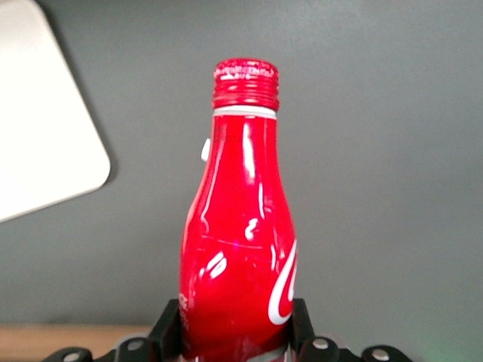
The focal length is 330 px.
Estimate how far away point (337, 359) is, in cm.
9.9
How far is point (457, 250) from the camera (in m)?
0.547
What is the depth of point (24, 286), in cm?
52.2
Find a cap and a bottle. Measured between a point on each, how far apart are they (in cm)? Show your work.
Cap: pixel (245, 80), depth: about 12.2 cm
Bottle: pixel (238, 244), depth: about 11.7 cm
Difference across the image: about 6.1 cm
Depth difference = 12.2 - 11.7 = 0.5 cm
Distance = sqrt(difference across the image^2 + depth difference^2) = sqrt(6.1^2 + 0.5^2) = 6.1 cm
